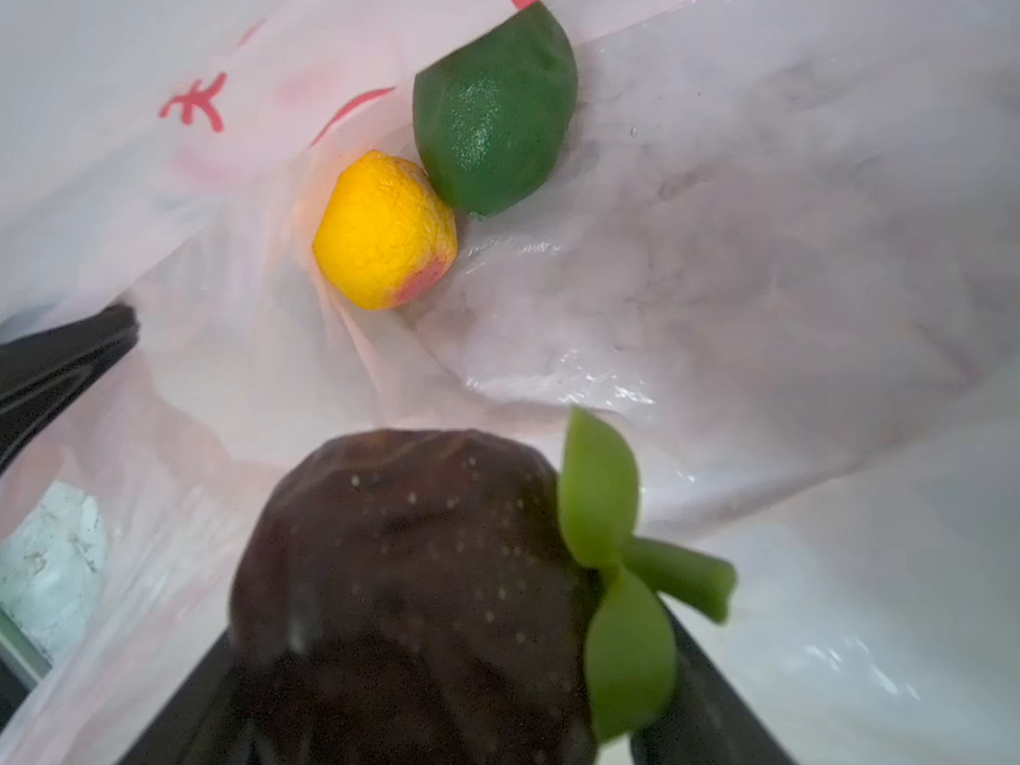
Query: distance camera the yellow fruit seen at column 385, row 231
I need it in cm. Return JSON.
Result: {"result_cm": 21.6}
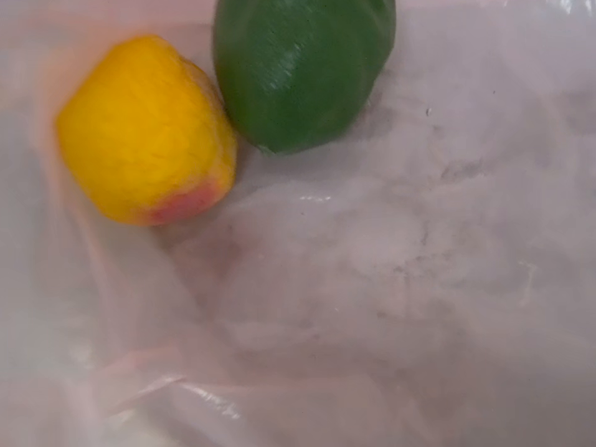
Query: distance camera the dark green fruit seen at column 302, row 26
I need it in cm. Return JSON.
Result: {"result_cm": 13.9}
